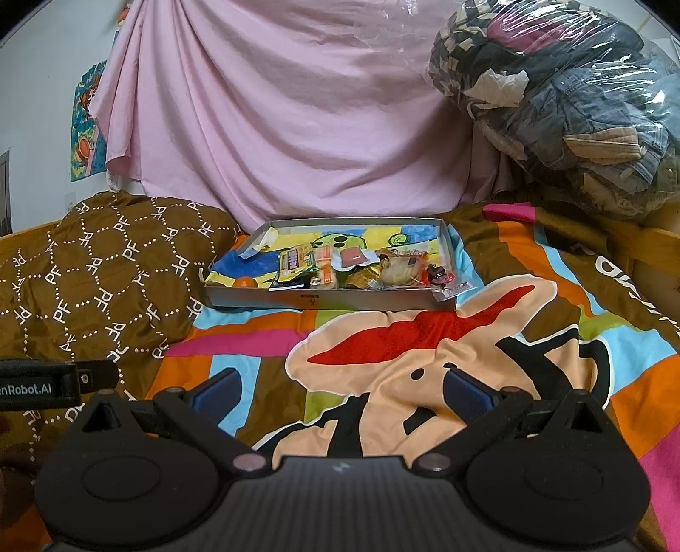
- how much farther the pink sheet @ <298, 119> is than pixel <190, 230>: 4.0 in.
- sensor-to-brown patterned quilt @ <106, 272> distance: 15.6 in.
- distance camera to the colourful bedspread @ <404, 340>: 13.8 in.
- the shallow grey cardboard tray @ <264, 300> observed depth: 16.7 in.
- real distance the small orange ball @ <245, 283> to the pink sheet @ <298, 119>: 15.5 in.
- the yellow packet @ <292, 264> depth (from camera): 17.2 in.
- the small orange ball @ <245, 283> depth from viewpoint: 17.1 in.
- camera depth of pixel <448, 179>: 24.5 in.
